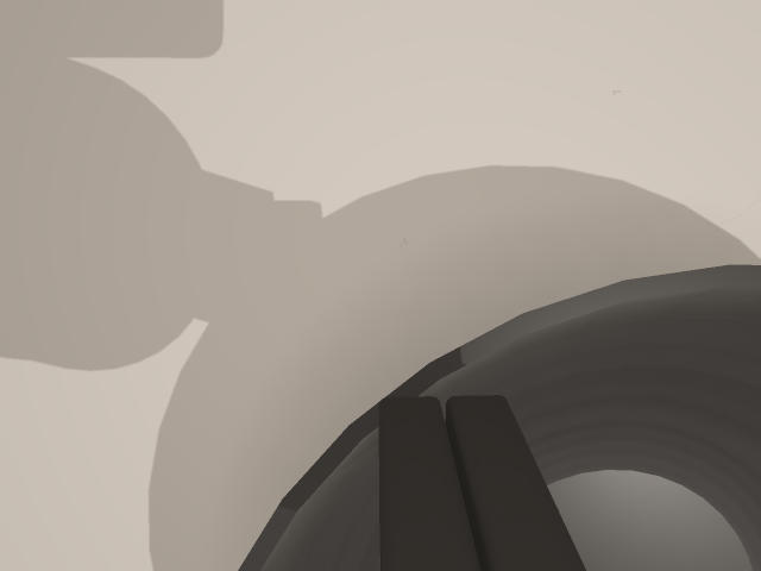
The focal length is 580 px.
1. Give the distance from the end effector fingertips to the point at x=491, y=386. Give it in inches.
1.5 in.
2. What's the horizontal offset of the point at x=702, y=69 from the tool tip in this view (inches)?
Right by 2.7 in.
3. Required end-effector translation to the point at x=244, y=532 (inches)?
Left by 1.7 in, then down by 2.2 in, then forward by 2.1 in.
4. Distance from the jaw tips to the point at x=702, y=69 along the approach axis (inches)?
2.9 in.
